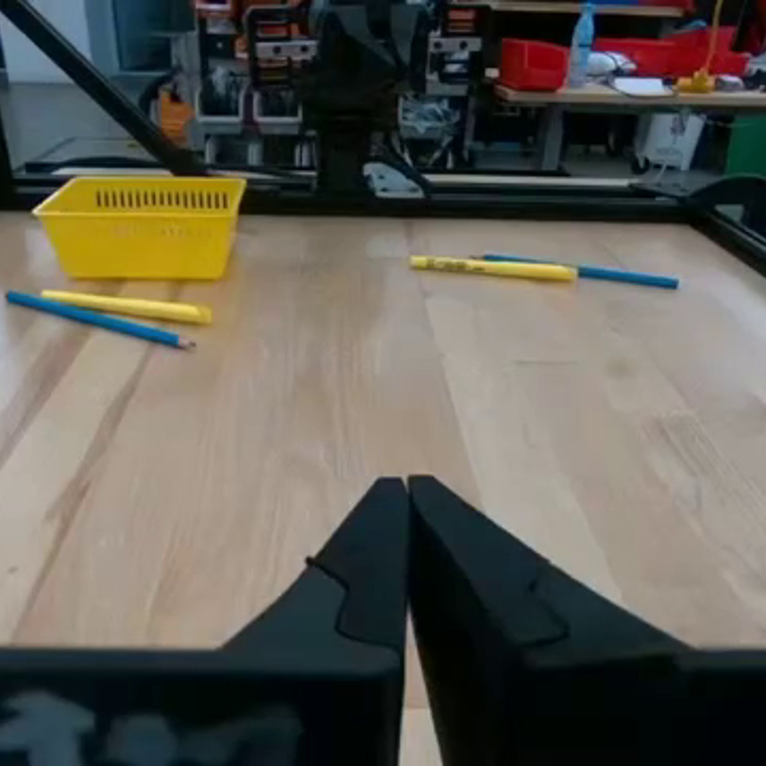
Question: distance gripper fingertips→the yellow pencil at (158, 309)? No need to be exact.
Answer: Close to 41 cm.

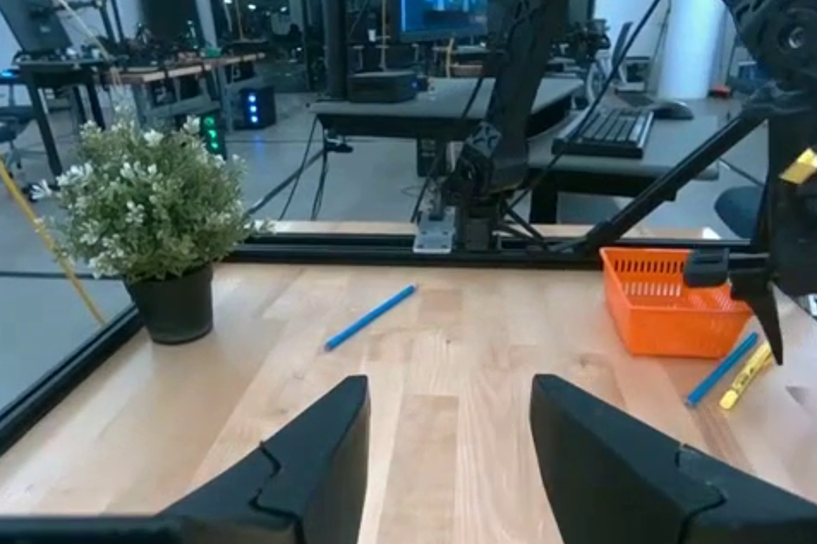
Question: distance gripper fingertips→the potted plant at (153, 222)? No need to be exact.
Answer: Close to 43 cm.

